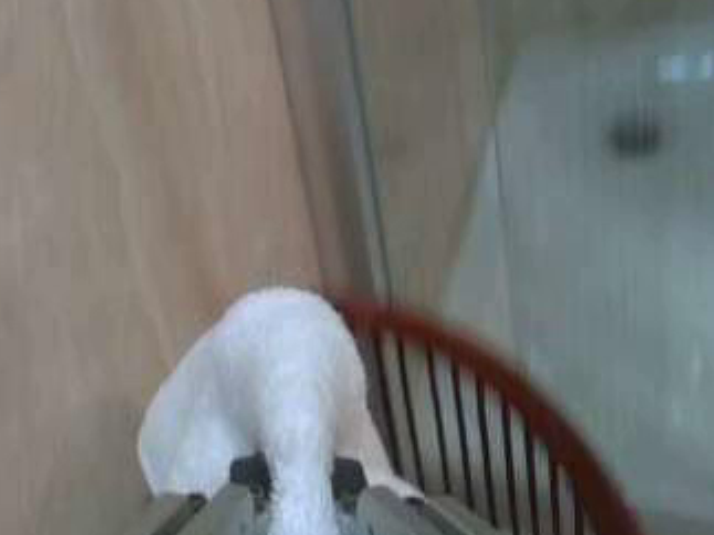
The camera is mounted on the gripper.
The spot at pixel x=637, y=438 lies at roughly 53.5 cm from the camera.
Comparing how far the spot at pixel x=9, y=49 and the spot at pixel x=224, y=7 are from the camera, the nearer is the spot at pixel x=9, y=49.
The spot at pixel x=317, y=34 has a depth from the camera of 45.0 cm.
